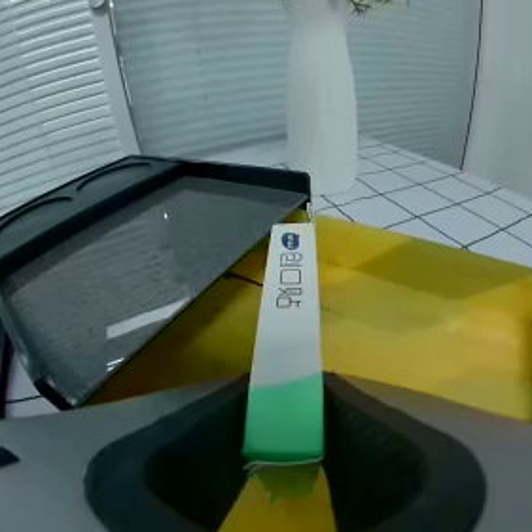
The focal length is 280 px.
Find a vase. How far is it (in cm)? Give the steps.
Position in the image: (322, 91)
Edge pixels: (285, 94), (354, 94)
Span in pixels = 354 - 285 = 69 px
True span ≈ 8.3 cm
Distance = focal length * true span / span in pixels = 280 * 8.3 / 69 = 33.7 cm
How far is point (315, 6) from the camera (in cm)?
25.7
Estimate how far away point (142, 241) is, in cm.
18.6
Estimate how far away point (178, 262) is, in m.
0.162
